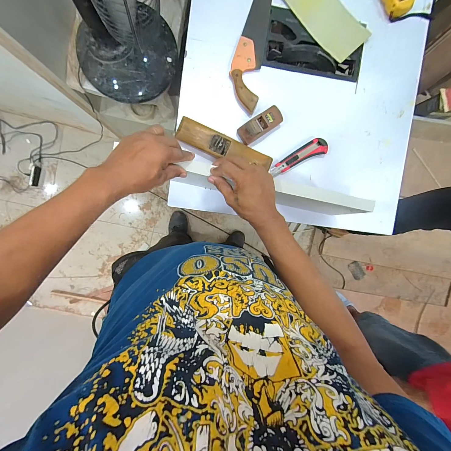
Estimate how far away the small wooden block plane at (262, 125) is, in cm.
55.7
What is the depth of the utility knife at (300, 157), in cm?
58.0
